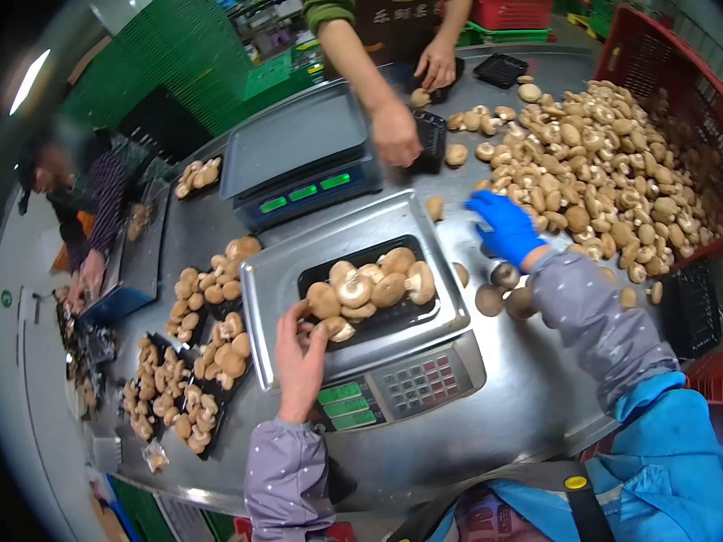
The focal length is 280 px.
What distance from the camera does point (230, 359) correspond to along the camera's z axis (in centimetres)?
49.5

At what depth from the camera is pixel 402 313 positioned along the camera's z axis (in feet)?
1.262

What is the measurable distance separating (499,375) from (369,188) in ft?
1.481

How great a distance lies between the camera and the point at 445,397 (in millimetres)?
391

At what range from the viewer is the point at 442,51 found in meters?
0.507

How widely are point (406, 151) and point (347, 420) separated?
0.479 meters

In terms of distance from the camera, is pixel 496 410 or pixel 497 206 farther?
pixel 496 410

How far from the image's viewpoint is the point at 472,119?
55.4 cm

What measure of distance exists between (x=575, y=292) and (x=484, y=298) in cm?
20.5

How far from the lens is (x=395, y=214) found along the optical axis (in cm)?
44.3

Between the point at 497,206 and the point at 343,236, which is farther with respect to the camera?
the point at 343,236

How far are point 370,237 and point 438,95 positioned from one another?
19.09 inches

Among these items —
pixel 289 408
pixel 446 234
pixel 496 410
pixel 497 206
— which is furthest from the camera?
pixel 446 234

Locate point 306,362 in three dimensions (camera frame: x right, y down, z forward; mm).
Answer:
(-66, 108, 313)

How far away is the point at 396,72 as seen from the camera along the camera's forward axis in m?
0.667

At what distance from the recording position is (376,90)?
423mm

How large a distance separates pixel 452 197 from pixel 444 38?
0.439m

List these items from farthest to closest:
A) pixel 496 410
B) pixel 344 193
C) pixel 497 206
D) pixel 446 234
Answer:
pixel 344 193 > pixel 446 234 > pixel 496 410 > pixel 497 206

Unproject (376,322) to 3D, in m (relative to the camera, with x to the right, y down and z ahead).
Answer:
(0.020, 0.073, 0.390)

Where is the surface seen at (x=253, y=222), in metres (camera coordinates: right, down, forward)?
(-0.252, -0.111, 0.606)

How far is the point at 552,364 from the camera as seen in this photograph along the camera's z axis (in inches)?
15.23

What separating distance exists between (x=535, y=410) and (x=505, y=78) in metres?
0.868
